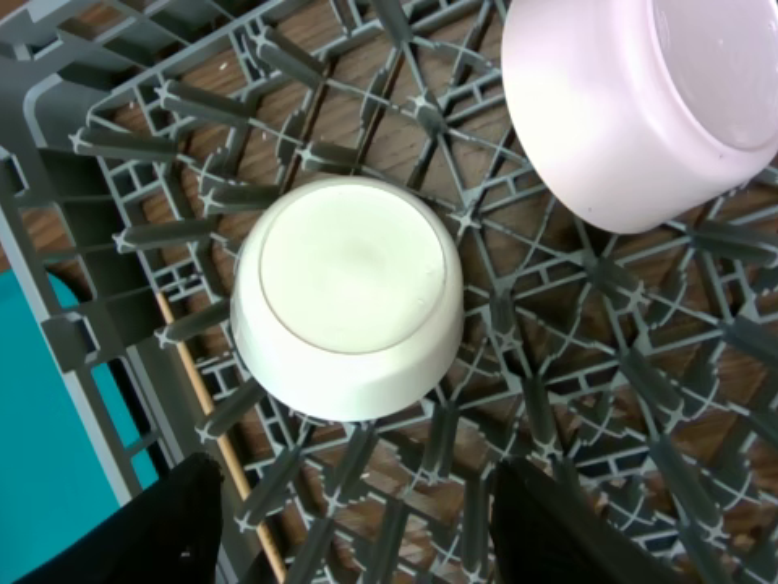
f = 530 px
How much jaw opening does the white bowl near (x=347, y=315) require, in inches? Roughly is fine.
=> 4in.
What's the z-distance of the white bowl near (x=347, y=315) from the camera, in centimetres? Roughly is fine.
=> 22cm.
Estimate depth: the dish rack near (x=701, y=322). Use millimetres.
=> 275mm.
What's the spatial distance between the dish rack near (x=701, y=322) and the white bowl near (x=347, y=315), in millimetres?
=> 194mm.
